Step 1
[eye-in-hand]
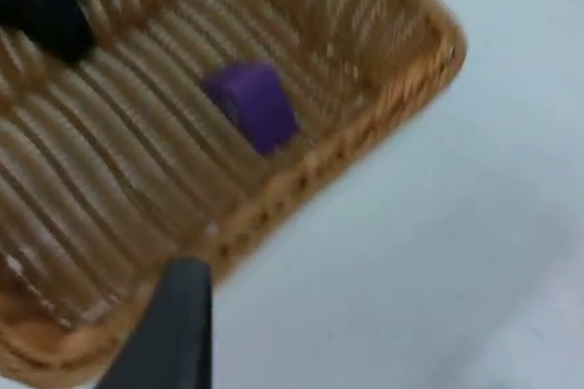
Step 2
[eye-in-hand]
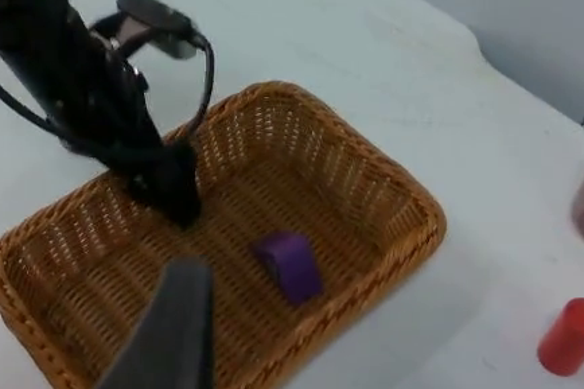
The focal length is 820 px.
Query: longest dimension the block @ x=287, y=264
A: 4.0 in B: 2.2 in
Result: B
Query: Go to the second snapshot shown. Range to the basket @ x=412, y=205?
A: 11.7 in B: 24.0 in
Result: B
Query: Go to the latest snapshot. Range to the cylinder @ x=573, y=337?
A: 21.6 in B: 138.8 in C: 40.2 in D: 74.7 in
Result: A
